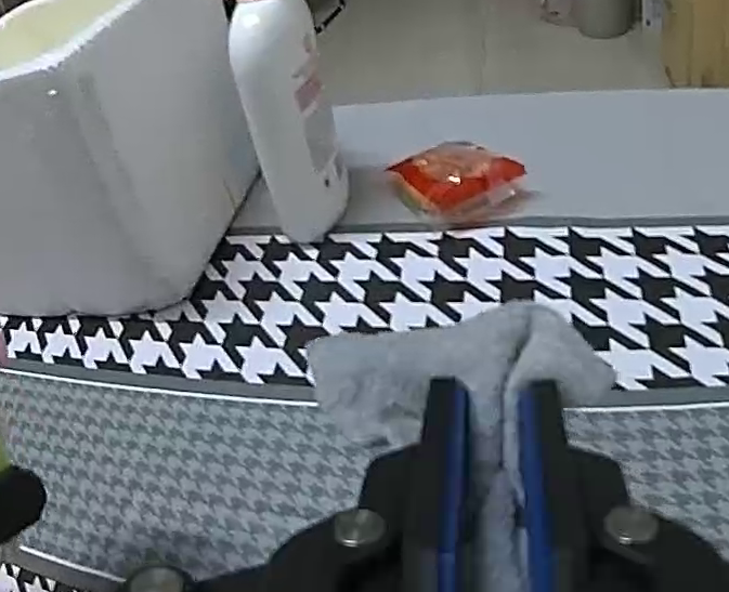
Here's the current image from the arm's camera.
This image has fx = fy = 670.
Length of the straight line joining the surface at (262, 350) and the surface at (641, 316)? About 19.1 cm.
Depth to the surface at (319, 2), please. It's about 314.1 cm away.
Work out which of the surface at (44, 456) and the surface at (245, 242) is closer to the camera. The surface at (44, 456), I think.
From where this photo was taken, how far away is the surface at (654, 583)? Approximately 6.4 cm.
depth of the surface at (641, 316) Around 30.0 cm.
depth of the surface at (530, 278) 33.7 cm or so.
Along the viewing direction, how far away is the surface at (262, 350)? Its depth is about 34.2 cm.
